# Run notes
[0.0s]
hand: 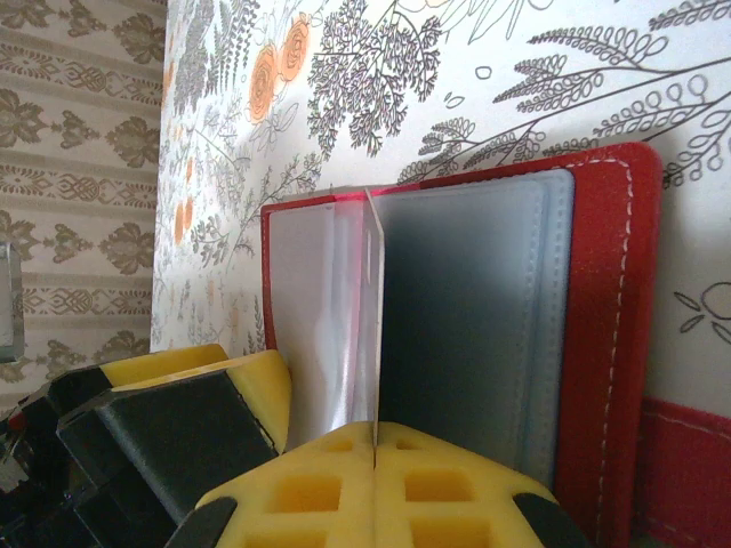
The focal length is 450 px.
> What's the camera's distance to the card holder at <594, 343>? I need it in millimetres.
76
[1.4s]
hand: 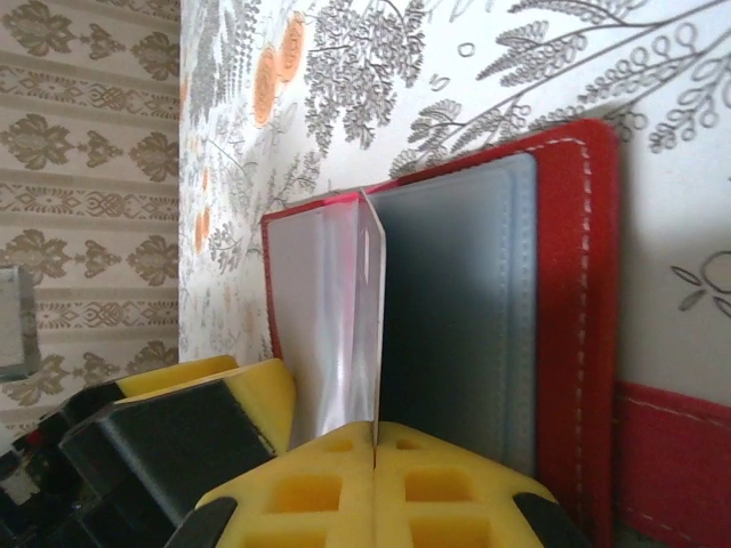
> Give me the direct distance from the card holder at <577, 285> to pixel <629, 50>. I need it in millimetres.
37
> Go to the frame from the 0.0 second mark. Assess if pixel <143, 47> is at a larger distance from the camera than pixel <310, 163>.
Yes.
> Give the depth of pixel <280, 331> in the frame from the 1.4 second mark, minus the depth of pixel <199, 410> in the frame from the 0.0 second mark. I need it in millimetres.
57
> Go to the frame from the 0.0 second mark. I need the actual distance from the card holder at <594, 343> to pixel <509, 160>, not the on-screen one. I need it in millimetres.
44
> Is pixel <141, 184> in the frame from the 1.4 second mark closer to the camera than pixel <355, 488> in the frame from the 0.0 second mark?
No.
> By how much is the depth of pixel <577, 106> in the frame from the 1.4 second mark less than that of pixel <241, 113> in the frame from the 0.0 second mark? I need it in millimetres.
188
